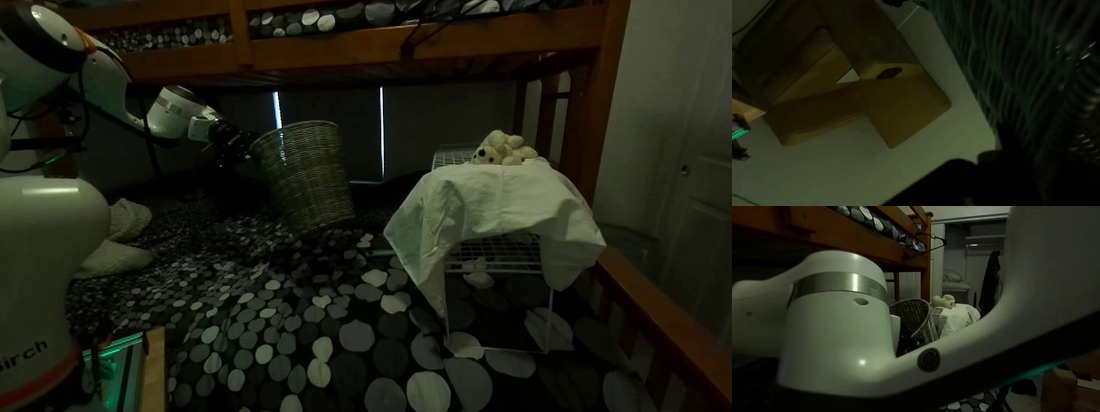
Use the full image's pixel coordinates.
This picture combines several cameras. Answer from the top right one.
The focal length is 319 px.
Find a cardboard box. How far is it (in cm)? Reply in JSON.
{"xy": [853, 61], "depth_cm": 158.6}
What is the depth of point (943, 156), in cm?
241.5
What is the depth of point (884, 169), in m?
2.481
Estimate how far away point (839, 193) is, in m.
2.193
